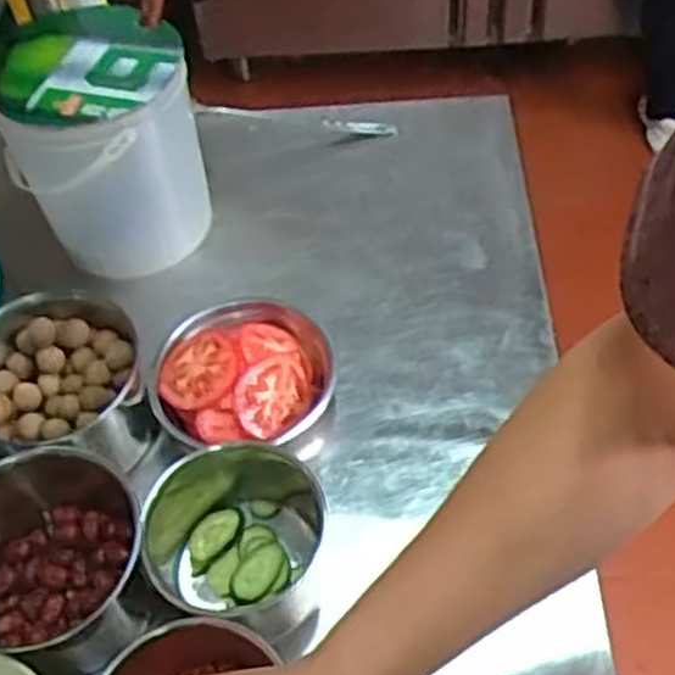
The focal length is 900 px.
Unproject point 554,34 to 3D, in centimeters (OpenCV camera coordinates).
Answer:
(50.2, -69.9, 208.2)

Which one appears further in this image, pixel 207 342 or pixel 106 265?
pixel 106 265

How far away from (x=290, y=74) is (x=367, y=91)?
20.5cm

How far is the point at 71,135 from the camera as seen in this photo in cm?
76.8

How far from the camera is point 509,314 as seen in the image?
86.5cm

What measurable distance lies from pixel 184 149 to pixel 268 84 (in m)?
1.235

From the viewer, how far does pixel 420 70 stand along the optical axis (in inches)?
82.80

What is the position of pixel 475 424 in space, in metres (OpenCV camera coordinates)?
(0.122, 0.077, 0.792)

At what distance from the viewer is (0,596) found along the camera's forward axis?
0.706 m

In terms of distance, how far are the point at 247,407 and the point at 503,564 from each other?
336 mm

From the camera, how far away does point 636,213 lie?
1.241ft

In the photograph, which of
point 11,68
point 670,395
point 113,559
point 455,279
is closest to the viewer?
point 670,395

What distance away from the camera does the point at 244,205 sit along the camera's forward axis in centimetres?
94.4

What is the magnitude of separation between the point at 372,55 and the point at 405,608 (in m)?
1.761

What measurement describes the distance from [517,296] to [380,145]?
0.823 ft

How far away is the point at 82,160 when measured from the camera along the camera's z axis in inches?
30.83

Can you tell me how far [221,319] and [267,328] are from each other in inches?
1.74

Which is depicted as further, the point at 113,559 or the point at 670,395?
the point at 113,559

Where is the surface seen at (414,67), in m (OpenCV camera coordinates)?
(0.179, -0.623, 2.083)

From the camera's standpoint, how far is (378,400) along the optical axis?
0.810 meters

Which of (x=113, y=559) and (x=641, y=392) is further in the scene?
(x=113, y=559)

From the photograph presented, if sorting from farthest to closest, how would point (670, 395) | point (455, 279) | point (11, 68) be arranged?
point (455, 279) > point (11, 68) > point (670, 395)

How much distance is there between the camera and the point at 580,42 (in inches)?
82.64
